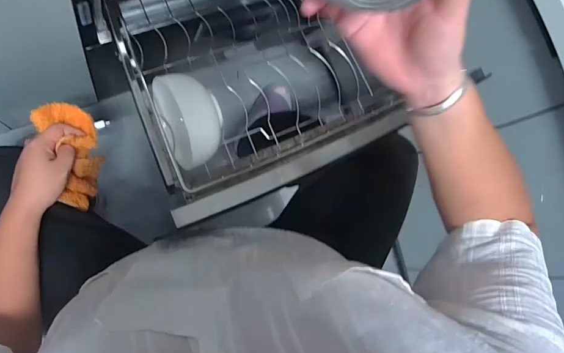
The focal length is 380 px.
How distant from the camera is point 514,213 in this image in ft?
1.073

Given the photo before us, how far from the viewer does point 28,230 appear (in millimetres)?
364

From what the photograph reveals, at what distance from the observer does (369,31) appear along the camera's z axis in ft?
0.858

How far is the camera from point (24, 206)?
0.367 metres

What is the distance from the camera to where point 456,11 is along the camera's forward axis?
0.205 metres

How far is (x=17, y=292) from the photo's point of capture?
329mm

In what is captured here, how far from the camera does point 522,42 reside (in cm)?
57.0
